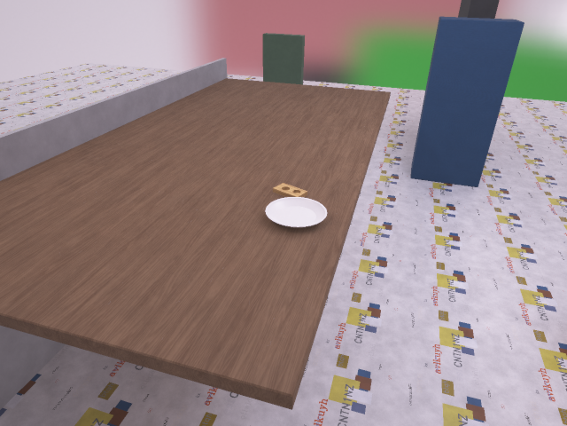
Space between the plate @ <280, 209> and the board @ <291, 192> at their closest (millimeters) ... 13 mm
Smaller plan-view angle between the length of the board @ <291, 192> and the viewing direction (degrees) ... 52°
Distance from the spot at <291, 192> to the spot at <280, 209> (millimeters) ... 83 mm
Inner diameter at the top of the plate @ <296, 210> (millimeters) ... 132 mm
